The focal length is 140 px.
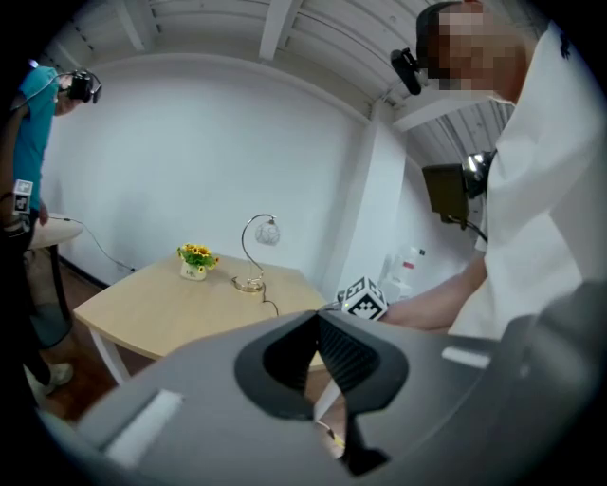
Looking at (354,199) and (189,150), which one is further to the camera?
(354,199)

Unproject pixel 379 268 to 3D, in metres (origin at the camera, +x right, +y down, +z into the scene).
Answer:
(0.770, 0.289, 1.387)

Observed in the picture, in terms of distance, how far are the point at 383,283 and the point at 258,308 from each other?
153.2 centimetres

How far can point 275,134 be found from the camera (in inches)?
40.89

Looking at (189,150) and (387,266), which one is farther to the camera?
(387,266)

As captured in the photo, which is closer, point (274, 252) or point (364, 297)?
point (364, 297)

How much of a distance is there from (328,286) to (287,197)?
89.9 centimetres

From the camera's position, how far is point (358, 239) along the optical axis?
1239 mm

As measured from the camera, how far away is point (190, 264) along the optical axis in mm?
539

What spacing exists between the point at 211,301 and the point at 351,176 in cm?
152.3

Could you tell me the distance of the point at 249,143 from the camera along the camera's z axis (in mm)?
980

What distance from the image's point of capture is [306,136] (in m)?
1.140

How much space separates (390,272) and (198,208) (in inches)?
81.06

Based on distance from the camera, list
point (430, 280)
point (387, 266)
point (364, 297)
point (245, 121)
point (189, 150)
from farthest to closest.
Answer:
point (430, 280), point (387, 266), point (245, 121), point (189, 150), point (364, 297)

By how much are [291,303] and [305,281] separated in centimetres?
39.4

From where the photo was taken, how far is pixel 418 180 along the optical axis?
6.210ft

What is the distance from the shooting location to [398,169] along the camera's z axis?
1.342 meters

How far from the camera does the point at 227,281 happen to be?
2.193 feet

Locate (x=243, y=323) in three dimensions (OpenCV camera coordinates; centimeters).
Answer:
(-21.5, 28.2, 42.4)

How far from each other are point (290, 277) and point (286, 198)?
0.646m

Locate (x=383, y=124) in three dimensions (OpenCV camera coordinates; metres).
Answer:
(0.855, -1.283, 1.206)

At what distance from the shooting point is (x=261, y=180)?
3.510ft

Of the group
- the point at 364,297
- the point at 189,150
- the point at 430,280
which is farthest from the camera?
the point at 430,280
